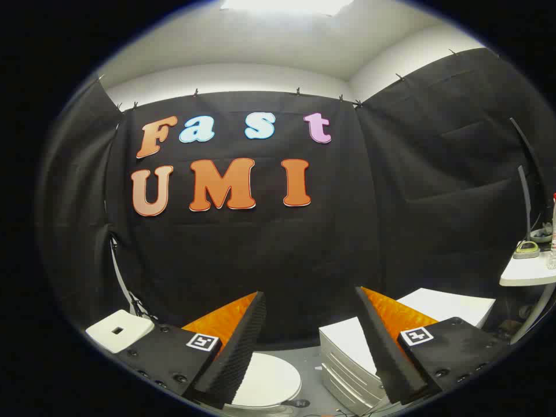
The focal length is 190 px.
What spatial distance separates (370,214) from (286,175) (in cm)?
61.5

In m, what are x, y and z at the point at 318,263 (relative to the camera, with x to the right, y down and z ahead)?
(0.230, 0.370, 1.054)

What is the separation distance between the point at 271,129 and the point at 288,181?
1.482 feet

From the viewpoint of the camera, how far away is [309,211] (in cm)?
110.1

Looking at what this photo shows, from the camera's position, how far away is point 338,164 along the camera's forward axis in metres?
1.191

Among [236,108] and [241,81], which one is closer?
[236,108]

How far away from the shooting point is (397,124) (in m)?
0.983

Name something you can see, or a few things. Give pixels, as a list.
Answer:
- white ribbed cabinet (346, 359)
- white table (531, 271)
- white block (119, 330)

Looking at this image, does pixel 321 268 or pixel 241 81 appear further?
pixel 241 81

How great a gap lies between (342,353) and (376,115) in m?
1.630

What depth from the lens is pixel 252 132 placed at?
1164 mm

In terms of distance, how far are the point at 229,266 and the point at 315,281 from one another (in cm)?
52.0

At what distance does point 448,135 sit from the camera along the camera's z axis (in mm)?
636

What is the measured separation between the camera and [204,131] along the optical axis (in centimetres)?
112.3

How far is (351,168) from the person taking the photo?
1198 millimetres

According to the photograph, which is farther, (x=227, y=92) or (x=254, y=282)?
(x=227, y=92)

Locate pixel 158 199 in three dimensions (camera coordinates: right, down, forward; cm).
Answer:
(-74.6, -7.1, 101.3)

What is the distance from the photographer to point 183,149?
3.523 feet
